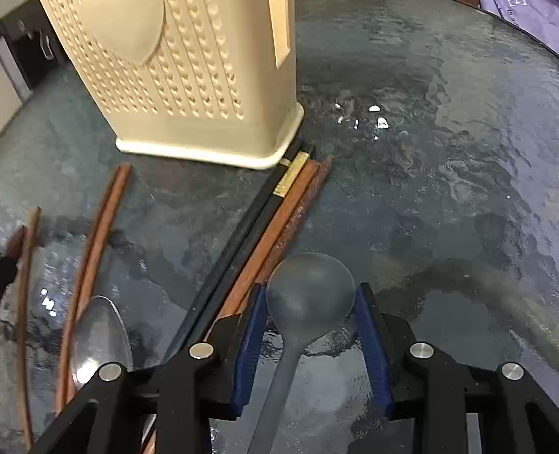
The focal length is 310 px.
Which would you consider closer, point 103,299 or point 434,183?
point 103,299

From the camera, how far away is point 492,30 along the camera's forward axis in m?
0.280

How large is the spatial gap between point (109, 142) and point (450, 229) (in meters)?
0.249

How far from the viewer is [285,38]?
5.51 inches

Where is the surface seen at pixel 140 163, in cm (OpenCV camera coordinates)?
(-9.8, -4.2, 19.9)

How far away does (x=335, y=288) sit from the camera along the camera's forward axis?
12.1 centimetres

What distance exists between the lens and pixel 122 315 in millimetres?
142

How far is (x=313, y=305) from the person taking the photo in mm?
118

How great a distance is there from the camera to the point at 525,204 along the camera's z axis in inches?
5.66

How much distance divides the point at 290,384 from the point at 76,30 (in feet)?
0.671

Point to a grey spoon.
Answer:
(310, 290)

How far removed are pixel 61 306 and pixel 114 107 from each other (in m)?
0.128

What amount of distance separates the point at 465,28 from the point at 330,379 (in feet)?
1.343

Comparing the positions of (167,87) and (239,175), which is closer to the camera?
(167,87)

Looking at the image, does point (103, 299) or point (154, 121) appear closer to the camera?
point (103, 299)

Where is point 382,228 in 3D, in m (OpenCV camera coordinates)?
(0.051, 0.001, 0.150)

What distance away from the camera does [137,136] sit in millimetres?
192

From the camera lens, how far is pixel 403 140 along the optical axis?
18.0 cm
